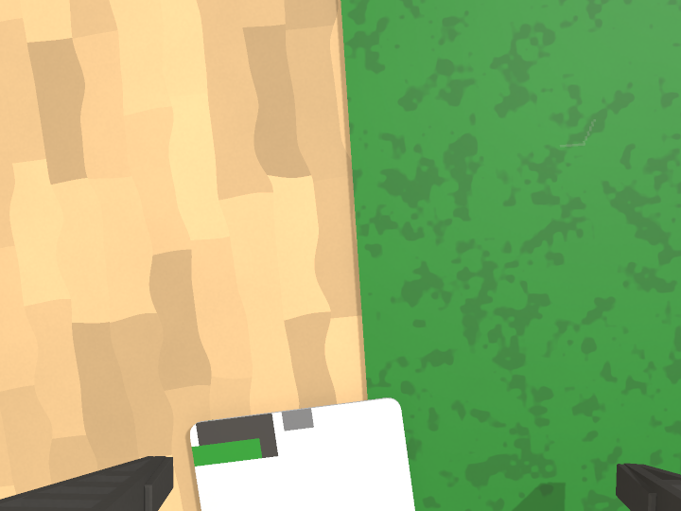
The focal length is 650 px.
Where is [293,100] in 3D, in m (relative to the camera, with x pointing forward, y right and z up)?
(0.160, -0.012, 0.038)

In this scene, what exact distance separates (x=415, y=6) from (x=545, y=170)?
0.051 m

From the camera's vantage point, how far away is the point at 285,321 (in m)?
0.164

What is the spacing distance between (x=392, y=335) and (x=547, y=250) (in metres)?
0.043

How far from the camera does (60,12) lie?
161 millimetres

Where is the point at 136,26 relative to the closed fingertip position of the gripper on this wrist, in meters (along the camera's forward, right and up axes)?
(0.016, -0.063, 0.106)

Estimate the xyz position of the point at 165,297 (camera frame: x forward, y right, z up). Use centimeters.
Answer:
(16.4, -4.4, -1.1)

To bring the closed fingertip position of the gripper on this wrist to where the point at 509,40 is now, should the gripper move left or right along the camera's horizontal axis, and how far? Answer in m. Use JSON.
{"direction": "right", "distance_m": 0.029}

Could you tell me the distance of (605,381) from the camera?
16.0 cm

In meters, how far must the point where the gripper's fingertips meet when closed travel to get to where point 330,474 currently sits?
0.024

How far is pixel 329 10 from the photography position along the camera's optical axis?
159 millimetres

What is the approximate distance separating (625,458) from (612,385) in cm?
1.9

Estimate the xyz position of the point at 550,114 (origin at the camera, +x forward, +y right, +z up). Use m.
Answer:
(0.156, 0.051, 0.034)

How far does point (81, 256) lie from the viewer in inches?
6.49

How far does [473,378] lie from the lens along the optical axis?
0.161 metres

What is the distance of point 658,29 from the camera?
154mm

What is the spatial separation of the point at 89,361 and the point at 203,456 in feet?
0.126

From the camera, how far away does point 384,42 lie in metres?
0.157

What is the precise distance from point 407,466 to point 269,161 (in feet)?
0.275

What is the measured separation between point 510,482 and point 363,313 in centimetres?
5.6

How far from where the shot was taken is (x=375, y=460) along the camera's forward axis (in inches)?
6.39
